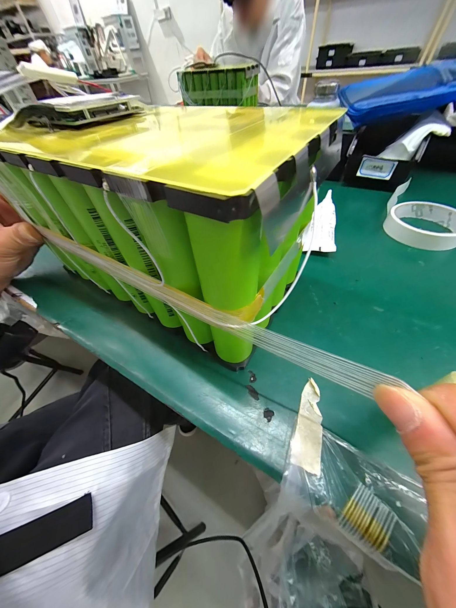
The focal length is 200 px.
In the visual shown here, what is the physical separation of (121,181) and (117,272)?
93mm

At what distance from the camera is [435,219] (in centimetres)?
28.2

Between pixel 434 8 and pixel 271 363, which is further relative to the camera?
pixel 434 8

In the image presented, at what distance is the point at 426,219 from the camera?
0.29 m

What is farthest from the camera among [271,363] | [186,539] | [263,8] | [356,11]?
[356,11]

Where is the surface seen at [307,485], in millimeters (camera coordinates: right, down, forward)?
(49, 112, 123)

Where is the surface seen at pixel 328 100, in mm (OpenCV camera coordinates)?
(175, -354, 346)

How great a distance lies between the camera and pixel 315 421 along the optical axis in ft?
0.47

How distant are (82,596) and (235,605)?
54.3 cm

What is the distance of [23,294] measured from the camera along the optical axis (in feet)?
0.82

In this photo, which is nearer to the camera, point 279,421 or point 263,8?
point 279,421

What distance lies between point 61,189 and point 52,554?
35.2cm

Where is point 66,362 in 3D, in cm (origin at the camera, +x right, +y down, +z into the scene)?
(-77.0, 27.6, 94.9)

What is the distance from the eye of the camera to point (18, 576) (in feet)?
0.64

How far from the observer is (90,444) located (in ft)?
0.87

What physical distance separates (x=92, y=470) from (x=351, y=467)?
0.29m

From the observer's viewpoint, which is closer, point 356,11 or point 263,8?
point 263,8

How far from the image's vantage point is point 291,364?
0.570ft

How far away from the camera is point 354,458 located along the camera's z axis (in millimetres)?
127

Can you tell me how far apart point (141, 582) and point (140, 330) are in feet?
1.17

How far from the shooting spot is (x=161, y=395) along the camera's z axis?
16.2cm

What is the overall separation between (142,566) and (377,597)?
500 mm

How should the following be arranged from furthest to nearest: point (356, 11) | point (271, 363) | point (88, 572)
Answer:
point (356, 11), point (88, 572), point (271, 363)
